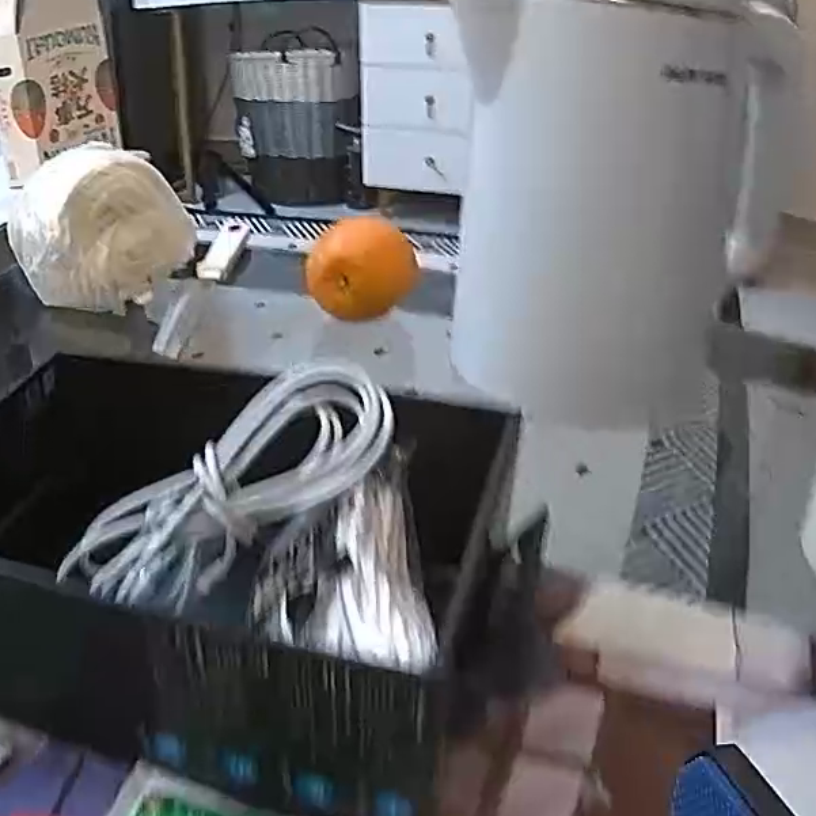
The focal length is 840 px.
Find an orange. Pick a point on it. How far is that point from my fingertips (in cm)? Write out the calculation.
Where the fingertips would meet: pixel (340, 751), depth ≈ 12.9 cm
Orange: pixel (364, 264), depth ≈ 45.6 cm
Ahead = object depth − fingertip depth = 45.6 − 12.9 = 32.7 cm
Right of the fingertips ≈ 1.6 cm
Down from the fingertips ≈ -18.2 cm
Total distance = √(ahead² + right² + down²) = √(32.7² + 1.6² + (-18.2)²) = 37.5 cm
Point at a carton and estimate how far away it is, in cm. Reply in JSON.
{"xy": [48, 61], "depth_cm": 106.5}
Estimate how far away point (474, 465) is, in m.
0.270
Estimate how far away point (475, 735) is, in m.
0.249
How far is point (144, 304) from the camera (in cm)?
52.4
